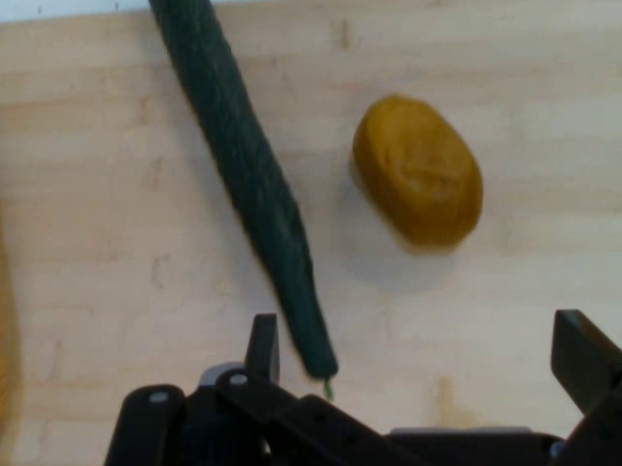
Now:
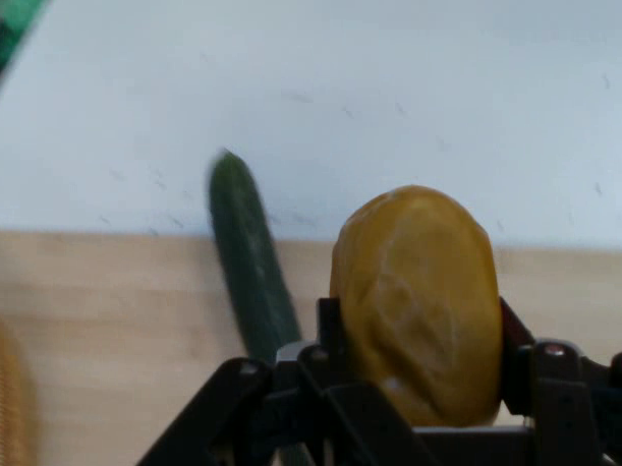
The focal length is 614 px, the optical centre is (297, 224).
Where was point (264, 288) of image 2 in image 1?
[203, 41]
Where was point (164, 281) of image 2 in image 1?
[105, 58]
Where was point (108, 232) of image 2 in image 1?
[41, 18]
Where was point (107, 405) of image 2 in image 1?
[66, 175]
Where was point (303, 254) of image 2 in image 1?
[243, 17]
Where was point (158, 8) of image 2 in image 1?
out of view
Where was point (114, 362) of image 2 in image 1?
[67, 137]
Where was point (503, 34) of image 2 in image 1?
out of view
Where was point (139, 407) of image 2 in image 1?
[98, 174]
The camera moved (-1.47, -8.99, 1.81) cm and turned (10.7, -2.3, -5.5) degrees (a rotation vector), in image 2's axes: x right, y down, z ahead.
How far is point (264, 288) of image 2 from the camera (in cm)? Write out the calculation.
Match in image 1: (203, 41)
Lens distortion: small
Without the rotation = (203, 41) rotated by (-10.7, 2.3, 5.5) degrees = (243, 154)
Parallax in y = 154 - 288 = -134 px
Pixels from centre = 154 - 224 = -70 px
Depth = (focal length × move down - pixels from centre × move ahead) / parallax = (614 × (-8.99) - (-70) × 1.81) / (-134) = (-5519.86 - (-126.7)) / (-134) = -5393.16 / (-134) = 40.2 cm
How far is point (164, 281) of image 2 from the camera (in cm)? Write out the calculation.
Match in image 1: (105, 58)
Lens distortion: small
Without the rotation = (105, 58) rotated by (-10.7, 2.3, 5.5) degrees = (148, 162)
Parallax in y = 162 - 281 = -119 px
Pixels from centre = 162 - 224 = -62 px
Depth = (focal length × move down - pixels from centre × move ahead) / parallax = (614 × (-8.99) - (-62) × 1.81) / (-119) = (-5519.86 - (-112.22)) / (-119) = -5407.64 / (-119) = 45.4 cm
